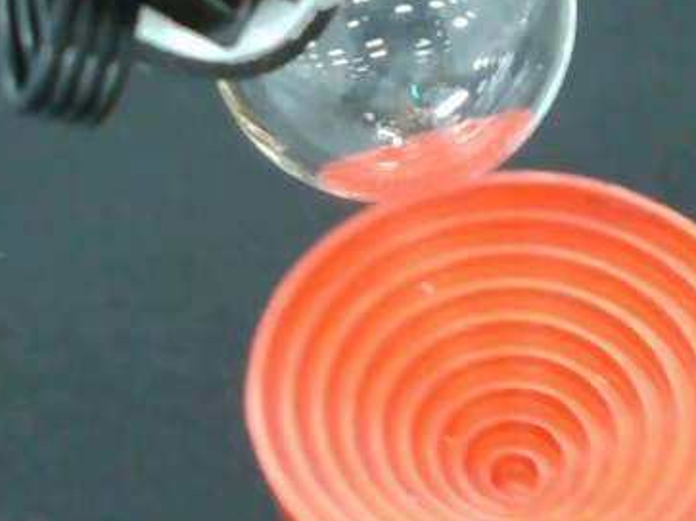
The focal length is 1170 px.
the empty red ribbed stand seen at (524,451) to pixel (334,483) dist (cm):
5
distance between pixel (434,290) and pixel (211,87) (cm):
14
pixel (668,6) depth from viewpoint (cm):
36
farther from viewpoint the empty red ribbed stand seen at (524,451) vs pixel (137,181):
pixel (137,181)
